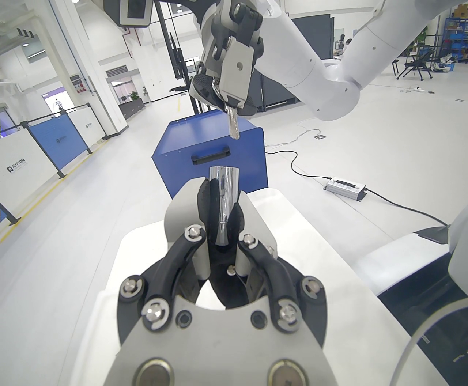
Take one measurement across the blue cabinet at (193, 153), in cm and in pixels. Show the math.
True size ≈ 41.1 cm
Endpoints: (152, 156), (264, 149)
Size in the image = sqrt((264 - 152)^2 + (156 - 149)^2) = 112 px
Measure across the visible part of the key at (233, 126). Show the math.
True size ≈ 2.4 cm
Endpoints: (231, 107), (235, 139)
Size in the image = sqrt((235 - 231)^2 + (139 - 107)^2) = 32 px
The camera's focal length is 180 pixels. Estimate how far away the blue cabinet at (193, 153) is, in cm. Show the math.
Depth = focal length * true size / size in the image = 180 * 41.1 / 112 = 66.1 cm
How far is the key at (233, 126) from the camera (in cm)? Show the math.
Depth = focal length * true size / size in the image = 180 * 2.4 / 32 = 13.5 cm
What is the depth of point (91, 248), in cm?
154.6
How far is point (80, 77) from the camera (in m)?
4.277
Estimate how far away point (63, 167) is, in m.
3.858
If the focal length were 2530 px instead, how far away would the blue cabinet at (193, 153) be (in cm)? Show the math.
Depth = focal length * true size / size in the image = 2530 * 41.1 / 112 = 928.4 cm
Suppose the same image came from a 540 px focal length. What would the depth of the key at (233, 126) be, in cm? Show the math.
Depth = focal length * true size / size in the image = 540 * 2.4 / 32 = 40.5 cm
